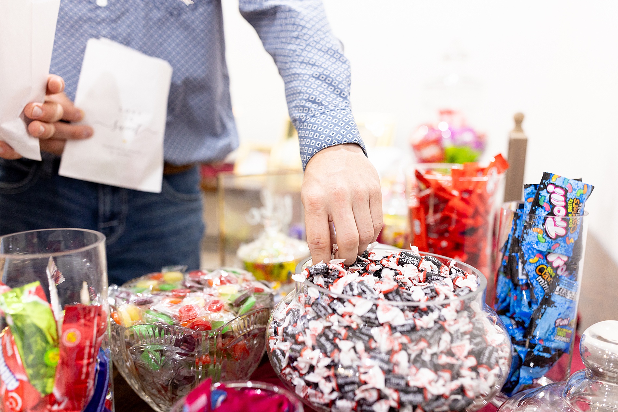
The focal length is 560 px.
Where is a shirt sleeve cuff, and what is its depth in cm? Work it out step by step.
Location: (327, 132)
Opposite edges: (298, 141), (355, 123)
Apparent size = √((355 - 298)² + (141 - 123)²) = 60 px
Actual size ≈ 6.4 cm
Depth = focal length × actual size / apparent size = 560 × 6.4 / 60 = 59.7 cm
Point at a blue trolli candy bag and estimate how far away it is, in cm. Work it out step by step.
Location: (541, 276)
Opposite edges: (523, 389), (554, 174)
Apparent size = √((554 - 523)² + (389 - 174)²) = 217 px
Actual size ≈ 21.9 cm
Depth = focal length × actual size / apparent size = 560 × 21.9 / 217 = 56.5 cm
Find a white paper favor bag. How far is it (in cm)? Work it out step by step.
Location: (120, 118)
Opposite edges: (117, 185), (124, 46)
Apparent size = √((124 - 117)² + (185 - 46)²) = 139 px
Actual size ≈ 20.7 cm
Depth = focal length × actual size / apparent size = 560 × 20.7 / 139 = 83.4 cm
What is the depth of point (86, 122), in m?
0.822
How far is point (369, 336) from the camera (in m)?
0.449
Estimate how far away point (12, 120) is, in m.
0.675
